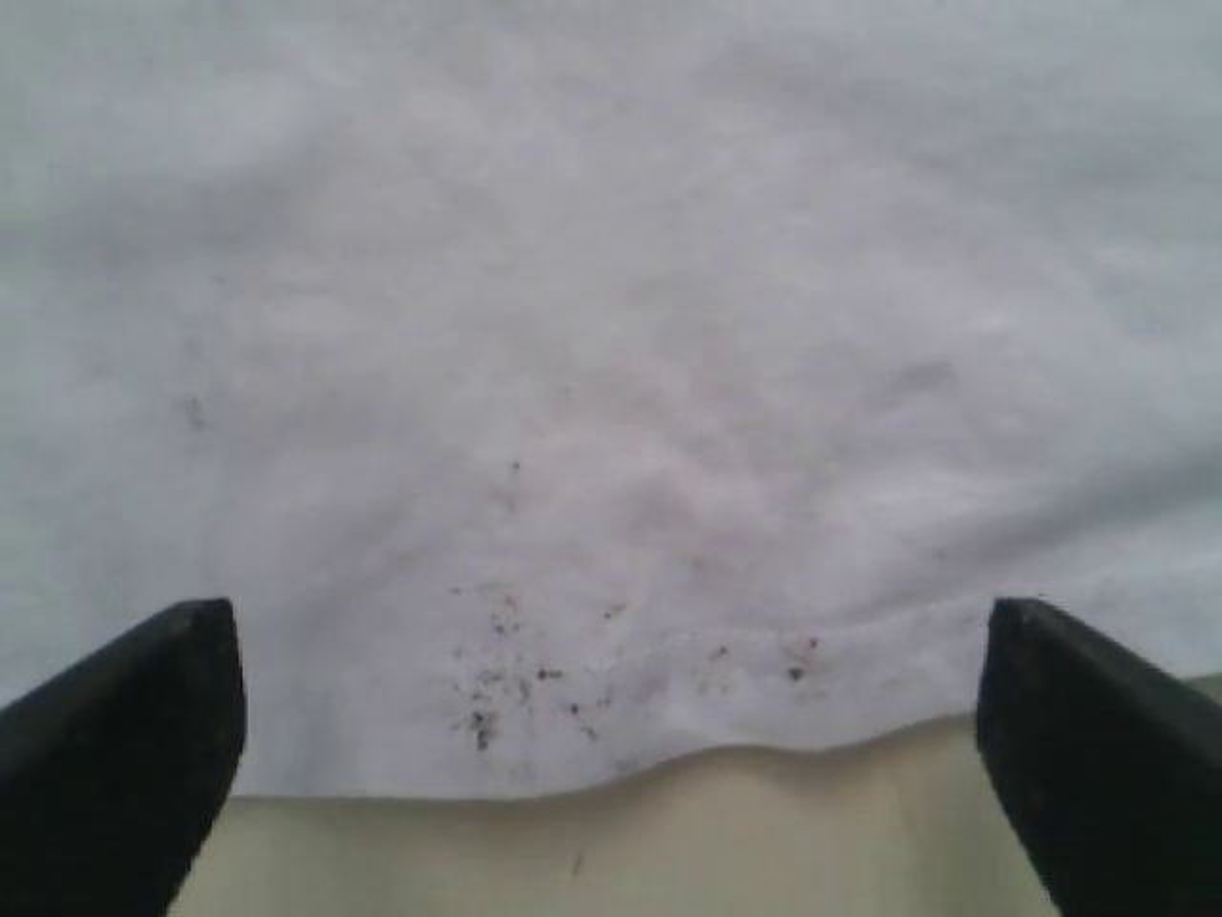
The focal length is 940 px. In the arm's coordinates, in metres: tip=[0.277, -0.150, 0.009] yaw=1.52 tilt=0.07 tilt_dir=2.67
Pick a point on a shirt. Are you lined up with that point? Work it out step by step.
Shirt: pixel (611, 478)
Spot straight below the gripper: (614, 583)
Gap right in the picture ≈ 0.000 m
Gap up in the picture ≈ 0.017 m
Picture right, in the arm's axes = (cos(yaw), sin(yaw)) = (cos(1.52), sin(1.52)) = (0.051, 0.999)
Picture up, in the arm's axes = (-sin(yaw), cos(yaw)) = (-0.999, 0.051)
Move = gap right × picture right + gap up × picture up = 0.000 × (0.051, 0.999) + 0.017 × (-0.999, 0.051) = (-0.017, 0.001) m
Target = tip + move = (0.277, -0.150) + (-0.017, 0.001) = (0.260, -0.149) m
Distance to move = √((-0.017)² + 0.001²) = 0.017 m
Lined up (within 0.02 m)? 0.017 < 0.02, so yes
